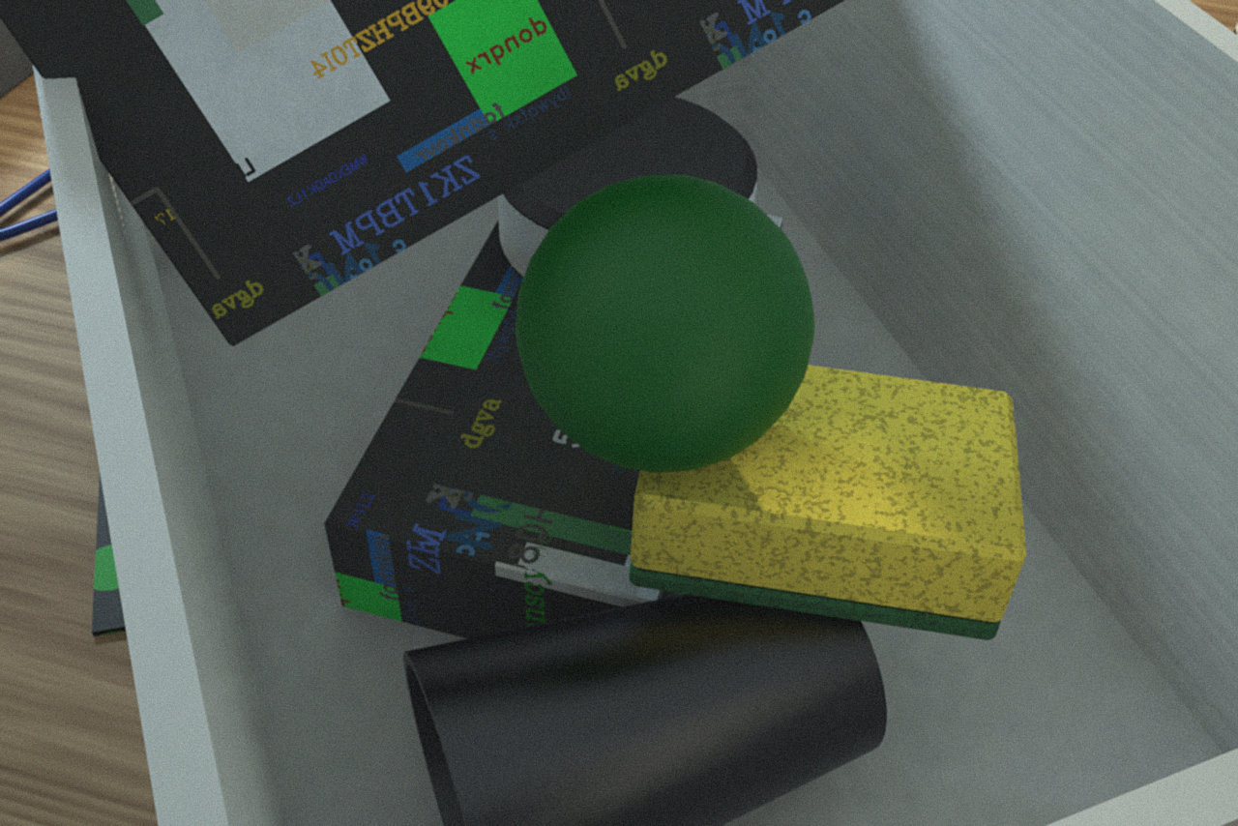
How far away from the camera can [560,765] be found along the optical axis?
0.283 m

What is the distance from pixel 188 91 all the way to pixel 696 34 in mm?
112

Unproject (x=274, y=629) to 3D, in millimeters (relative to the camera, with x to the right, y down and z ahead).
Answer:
(-101, 63, 379)

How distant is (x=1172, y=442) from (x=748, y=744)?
0.144 m

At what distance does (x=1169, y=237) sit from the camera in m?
0.328

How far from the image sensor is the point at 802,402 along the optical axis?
325 millimetres

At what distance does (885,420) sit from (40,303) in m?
0.327

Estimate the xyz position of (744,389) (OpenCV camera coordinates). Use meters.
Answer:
(0.026, -0.005, 0.267)

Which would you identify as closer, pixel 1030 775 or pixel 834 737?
pixel 834 737

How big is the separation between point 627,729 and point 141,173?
0.163 meters

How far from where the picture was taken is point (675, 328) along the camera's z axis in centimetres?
25.9

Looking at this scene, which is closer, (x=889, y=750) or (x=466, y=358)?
(x=889, y=750)

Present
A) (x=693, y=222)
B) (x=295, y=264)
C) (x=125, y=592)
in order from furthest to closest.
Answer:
(x=295, y=264) > (x=693, y=222) > (x=125, y=592)

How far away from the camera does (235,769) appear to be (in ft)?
0.650

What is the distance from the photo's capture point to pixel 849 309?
0.484 m

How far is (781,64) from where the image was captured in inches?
19.75

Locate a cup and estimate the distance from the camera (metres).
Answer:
(643, 714), 0.292 metres

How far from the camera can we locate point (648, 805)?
0.953 ft
